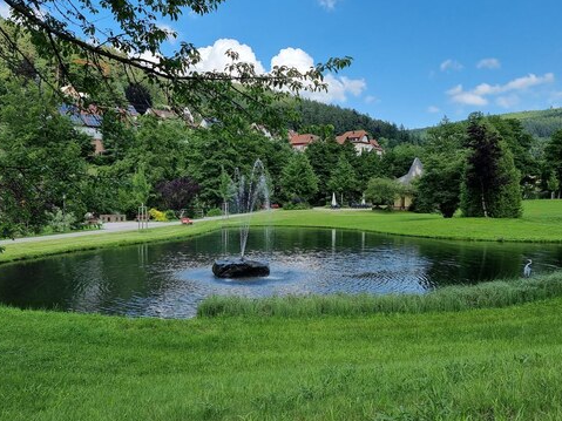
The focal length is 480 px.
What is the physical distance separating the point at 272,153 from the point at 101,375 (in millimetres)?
66431

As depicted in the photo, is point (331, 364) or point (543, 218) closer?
point (331, 364)

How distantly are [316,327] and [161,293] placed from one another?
6935 mm

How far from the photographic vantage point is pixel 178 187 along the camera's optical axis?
5465cm

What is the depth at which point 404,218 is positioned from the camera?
4582cm

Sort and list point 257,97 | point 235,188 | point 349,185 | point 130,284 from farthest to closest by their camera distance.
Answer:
point 349,185 → point 235,188 → point 130,284 → point 257,97

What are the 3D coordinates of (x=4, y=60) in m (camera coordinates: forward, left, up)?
(5.78, 3.36, 1.82)

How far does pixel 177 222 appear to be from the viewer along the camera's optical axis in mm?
48355

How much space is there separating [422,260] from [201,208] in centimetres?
3961

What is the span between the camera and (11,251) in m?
23.5

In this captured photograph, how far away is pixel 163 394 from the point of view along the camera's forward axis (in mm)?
5093

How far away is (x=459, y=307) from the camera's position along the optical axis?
12039mm

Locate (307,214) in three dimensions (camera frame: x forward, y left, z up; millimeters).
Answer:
(57168, -3241, -433)

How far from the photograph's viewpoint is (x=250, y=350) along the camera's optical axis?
844 centimetres

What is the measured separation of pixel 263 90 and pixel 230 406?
3.29 meters

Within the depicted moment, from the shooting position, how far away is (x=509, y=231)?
3261 centimetres

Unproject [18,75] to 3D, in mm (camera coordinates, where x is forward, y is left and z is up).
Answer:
(5792, 3199, 1641)

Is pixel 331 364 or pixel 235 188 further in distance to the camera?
pixel 235 188

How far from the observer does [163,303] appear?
1395 centimetres

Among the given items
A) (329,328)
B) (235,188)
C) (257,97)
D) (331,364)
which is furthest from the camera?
(235,188)

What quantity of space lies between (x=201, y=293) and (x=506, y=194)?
1333 inches

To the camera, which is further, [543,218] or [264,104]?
[543,218]

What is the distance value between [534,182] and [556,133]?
324 inches
